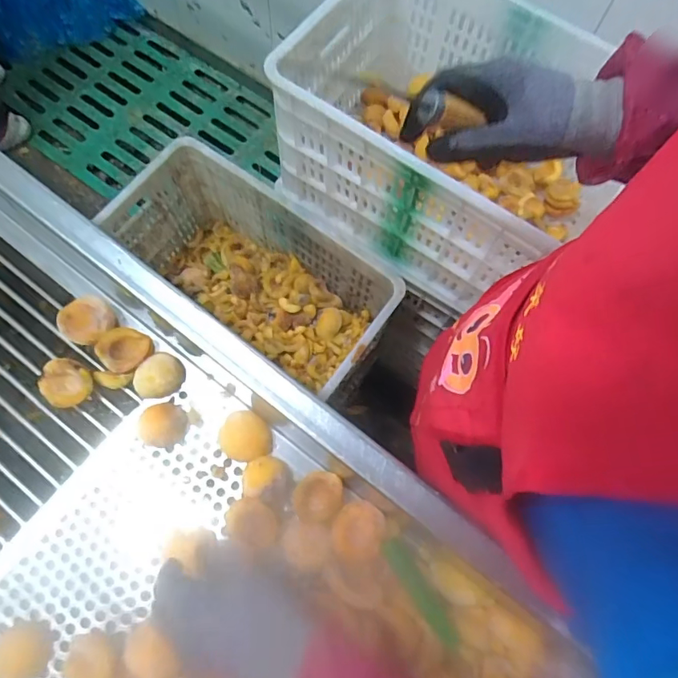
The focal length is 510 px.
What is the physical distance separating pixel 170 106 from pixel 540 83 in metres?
1.877

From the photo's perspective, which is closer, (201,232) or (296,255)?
(296,255)

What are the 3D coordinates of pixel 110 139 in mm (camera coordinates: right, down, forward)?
(-823, -719, 1857)

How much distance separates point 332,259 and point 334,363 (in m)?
0.226

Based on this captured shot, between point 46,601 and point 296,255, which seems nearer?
point 46,601

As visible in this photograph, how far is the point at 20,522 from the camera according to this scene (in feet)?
1.788

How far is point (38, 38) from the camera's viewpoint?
1993 millimetres

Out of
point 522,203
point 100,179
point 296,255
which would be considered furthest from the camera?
point 100,179

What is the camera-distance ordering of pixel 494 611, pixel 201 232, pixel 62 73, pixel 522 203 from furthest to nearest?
pixel 62 73, pixel 201 232, pixel 522 203, pixel 494 611

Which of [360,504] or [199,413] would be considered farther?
[199,413]

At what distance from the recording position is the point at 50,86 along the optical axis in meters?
1.954

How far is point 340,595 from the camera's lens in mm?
503

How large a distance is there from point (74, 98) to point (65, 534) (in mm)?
1929

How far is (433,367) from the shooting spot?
2.500ft

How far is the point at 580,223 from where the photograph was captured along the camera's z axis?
97.4 centimetres

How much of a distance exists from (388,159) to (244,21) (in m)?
1.267

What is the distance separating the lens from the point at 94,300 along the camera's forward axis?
1.979ft

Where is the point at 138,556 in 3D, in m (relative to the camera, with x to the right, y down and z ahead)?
(-0.208, 0.225, 0.533)

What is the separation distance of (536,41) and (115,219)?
0.817 m

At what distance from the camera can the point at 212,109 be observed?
1950 mm

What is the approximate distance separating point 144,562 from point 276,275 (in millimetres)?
720

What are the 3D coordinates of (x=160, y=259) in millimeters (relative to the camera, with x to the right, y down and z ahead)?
(-419, -188, 1211)

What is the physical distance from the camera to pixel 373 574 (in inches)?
20.14
